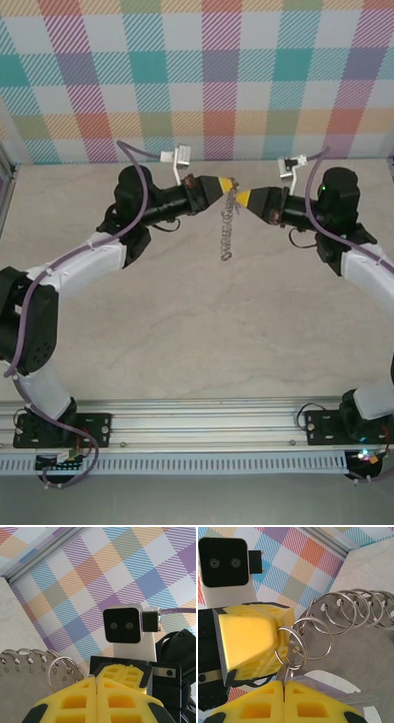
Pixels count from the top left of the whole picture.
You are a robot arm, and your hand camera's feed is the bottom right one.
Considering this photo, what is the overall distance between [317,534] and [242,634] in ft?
2.52

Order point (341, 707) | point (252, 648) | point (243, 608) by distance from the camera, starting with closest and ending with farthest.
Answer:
point (341, 707) < point (252, 648) < point (243, 608)

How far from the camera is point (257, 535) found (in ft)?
2.32

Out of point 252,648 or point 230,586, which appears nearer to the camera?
point 252,648

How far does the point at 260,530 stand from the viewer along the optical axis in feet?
2.32

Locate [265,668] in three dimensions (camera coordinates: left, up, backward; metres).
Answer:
(0.019, -0.026, -0.112)

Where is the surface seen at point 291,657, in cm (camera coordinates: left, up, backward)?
(0.3, -1.9, -11.4)

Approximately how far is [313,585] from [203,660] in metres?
0.72

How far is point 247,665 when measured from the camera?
0.339 feet

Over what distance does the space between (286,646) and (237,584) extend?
0.322 ft

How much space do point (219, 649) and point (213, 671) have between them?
0.04 m

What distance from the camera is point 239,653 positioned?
101 millimetres

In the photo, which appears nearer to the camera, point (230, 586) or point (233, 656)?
point (233, 656)

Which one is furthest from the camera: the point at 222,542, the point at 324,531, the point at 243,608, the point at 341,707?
the point at 324,531

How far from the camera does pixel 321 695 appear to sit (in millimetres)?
76

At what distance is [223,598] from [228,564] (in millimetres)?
31

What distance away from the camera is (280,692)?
7.8 cm

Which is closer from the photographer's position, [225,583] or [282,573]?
[225,583]

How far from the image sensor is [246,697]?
0.241 feet

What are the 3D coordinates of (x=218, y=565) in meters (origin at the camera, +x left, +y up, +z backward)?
(0.067, 0.051, -0.156)

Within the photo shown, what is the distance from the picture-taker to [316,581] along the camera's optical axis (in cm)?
81.9

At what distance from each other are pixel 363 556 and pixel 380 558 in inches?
3.93

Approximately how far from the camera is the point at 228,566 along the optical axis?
0.16 meters
